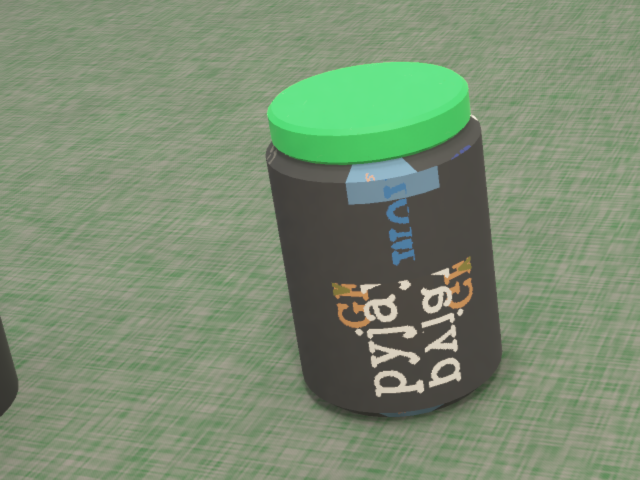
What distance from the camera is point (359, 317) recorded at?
52.5cm

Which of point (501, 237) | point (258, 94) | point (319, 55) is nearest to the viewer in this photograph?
point (501, 237)

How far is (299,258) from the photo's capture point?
20.90 inches

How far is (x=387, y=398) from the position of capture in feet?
1.768

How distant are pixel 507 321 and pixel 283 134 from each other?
0.162 meters

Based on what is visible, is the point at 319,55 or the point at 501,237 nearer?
the point at 501,237

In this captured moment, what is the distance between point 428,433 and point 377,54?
532 millimetres

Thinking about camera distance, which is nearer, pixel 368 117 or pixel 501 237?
pixel 368 117

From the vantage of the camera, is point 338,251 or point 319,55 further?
point 319,55

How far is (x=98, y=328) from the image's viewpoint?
662 millimetres

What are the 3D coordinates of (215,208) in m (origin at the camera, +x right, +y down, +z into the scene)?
(-0.063, -0.019, 0.783)

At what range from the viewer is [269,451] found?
54.0cm

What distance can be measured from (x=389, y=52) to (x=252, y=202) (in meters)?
0.282

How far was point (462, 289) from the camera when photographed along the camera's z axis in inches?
20.80

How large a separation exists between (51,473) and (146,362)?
90 mm

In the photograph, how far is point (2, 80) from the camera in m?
1.102

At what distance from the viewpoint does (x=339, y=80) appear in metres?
0.550

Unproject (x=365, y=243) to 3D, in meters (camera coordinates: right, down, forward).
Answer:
(0.018, 0.001, 0.509)

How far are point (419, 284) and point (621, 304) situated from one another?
137mm

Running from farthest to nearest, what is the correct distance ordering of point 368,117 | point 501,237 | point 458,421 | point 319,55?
point 319,55 > point 501,237 > point 458,421 > point 368,117

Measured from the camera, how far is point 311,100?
531 mm

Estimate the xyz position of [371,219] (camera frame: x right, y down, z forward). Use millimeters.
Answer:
(20, -8, 504)

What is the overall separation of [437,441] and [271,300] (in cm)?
16.1
